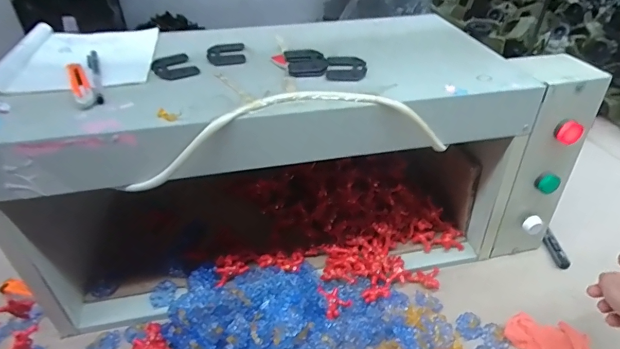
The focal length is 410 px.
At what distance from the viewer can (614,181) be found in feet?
2.417

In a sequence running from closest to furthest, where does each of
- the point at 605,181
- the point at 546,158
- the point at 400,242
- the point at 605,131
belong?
the point at 546,158, the point at 400,242, the point at 605,181, the point at 605,131

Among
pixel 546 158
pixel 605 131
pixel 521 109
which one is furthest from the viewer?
pixel 605 131

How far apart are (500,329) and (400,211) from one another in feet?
0.675

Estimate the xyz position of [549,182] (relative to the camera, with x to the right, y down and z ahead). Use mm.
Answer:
(309, 11, 514)

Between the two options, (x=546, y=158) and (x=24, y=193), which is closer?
(x=24, y=193)

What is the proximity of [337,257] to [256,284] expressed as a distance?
0.119 m

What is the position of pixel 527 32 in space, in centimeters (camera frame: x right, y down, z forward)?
(45.4, -29.4, 84.4)

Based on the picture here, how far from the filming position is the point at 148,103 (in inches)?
17.08

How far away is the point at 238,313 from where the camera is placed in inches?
19.33

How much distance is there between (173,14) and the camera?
98.46 inches

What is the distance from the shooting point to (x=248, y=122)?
0.412 metres

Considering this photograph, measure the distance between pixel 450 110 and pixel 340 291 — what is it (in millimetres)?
272

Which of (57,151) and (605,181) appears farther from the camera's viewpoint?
(605,181)

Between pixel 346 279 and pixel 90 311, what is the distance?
0.337 m

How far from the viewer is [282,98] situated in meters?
0.427

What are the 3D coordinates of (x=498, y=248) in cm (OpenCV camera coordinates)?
(28.4, 11.2, 60.1)

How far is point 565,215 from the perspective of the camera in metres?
0.665

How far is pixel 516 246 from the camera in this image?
60.6 cm

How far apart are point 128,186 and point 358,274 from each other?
0.311m

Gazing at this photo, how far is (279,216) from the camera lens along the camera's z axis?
667 mm

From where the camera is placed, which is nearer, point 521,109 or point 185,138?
point 185,138

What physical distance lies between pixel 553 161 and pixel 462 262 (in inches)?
7.46
